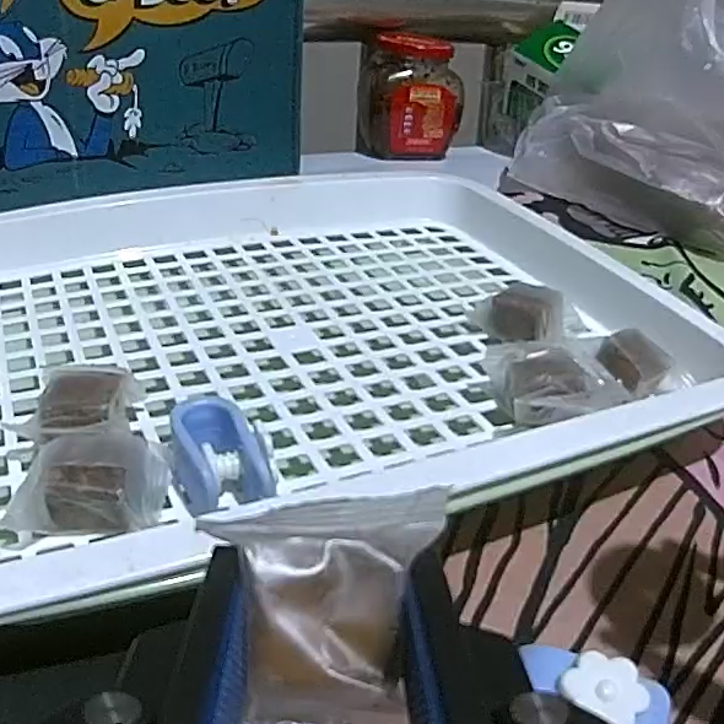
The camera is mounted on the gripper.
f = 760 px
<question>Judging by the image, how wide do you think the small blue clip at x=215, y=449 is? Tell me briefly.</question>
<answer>Just about 0.028 meters.</answer>
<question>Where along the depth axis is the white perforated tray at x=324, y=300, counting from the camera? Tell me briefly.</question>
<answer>It's about 0.344 meters away.</answer>
